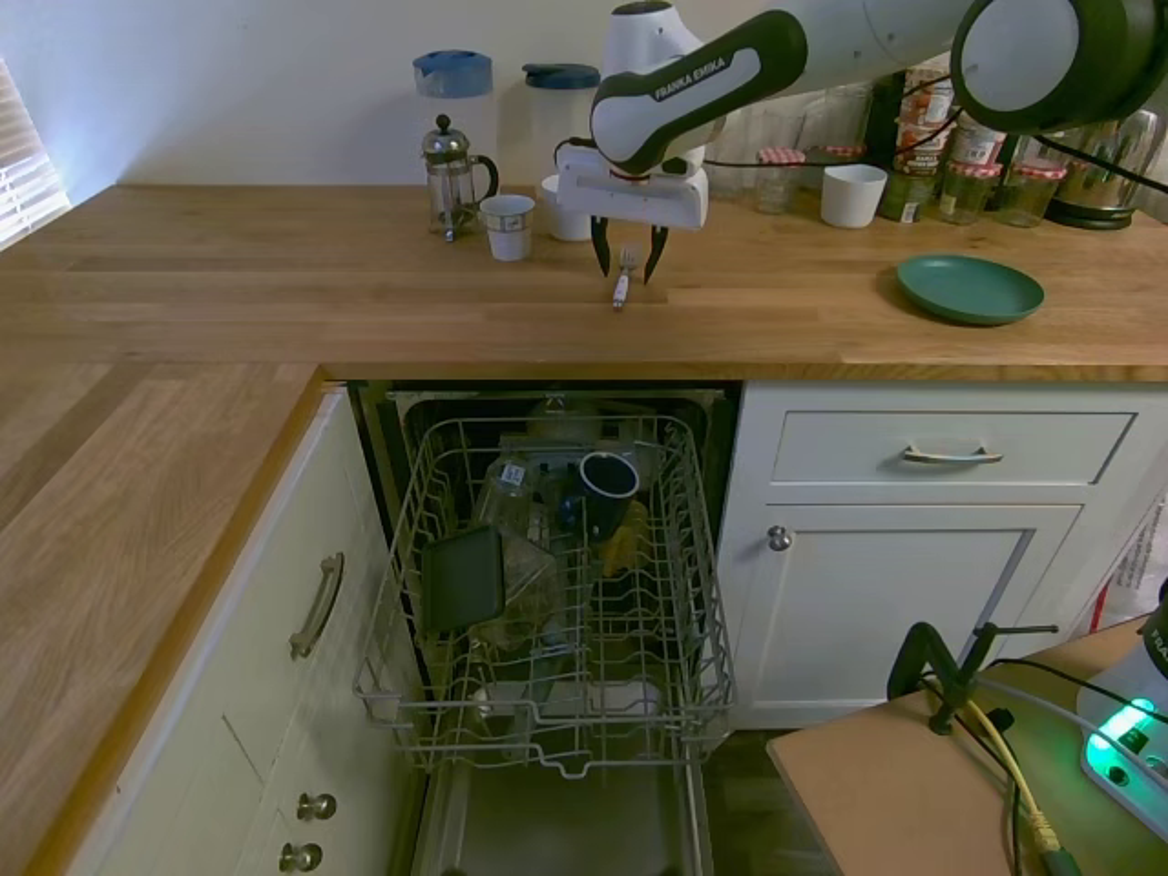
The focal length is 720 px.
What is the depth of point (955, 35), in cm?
54.7
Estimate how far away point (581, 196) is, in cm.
95.4
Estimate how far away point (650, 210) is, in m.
0.94
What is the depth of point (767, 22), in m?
0.59
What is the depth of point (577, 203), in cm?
96.3
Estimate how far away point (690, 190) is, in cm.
89.1
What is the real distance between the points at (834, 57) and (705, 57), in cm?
11.2
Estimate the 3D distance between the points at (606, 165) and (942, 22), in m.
0.43
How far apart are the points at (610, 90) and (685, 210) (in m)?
0.23
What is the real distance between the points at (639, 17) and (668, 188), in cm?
20.2
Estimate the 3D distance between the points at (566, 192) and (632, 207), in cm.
9.1
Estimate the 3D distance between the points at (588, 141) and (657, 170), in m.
0.10
